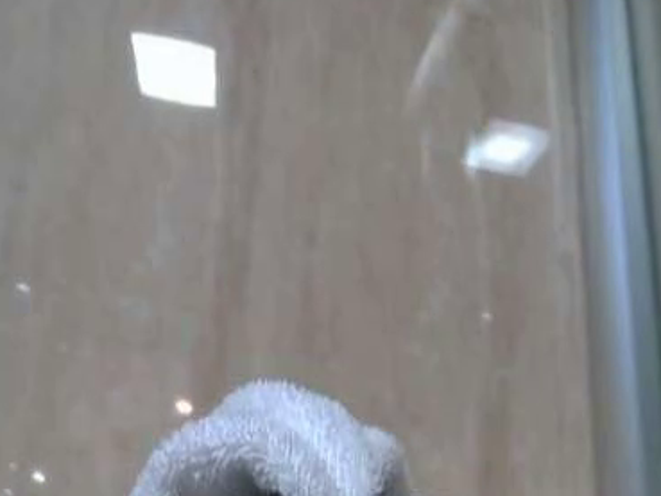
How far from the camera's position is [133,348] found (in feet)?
1.237

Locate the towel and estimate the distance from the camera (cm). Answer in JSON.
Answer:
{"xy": [260, 459], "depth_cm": 16.7}

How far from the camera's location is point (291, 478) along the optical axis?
163 mm

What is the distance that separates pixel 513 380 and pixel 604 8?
0.259m

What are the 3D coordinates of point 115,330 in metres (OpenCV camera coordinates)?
(-0.142, 0.041, 0.378)

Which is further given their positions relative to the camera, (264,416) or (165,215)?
(165,215)

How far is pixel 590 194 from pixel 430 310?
15.9 centimetres

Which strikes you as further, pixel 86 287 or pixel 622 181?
pixel 622 181

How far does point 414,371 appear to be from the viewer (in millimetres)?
414

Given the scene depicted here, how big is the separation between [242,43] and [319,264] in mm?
146

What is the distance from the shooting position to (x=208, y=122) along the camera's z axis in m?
0.434

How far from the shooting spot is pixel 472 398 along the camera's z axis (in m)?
0.417

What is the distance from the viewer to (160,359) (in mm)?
379

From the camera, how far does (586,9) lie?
0.520m

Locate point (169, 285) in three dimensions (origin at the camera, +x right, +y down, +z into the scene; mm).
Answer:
(-110, 19, 394)

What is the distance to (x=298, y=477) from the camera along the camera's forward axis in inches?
6.40

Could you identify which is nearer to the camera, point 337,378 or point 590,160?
point 337,378

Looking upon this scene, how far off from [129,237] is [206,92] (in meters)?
0.103
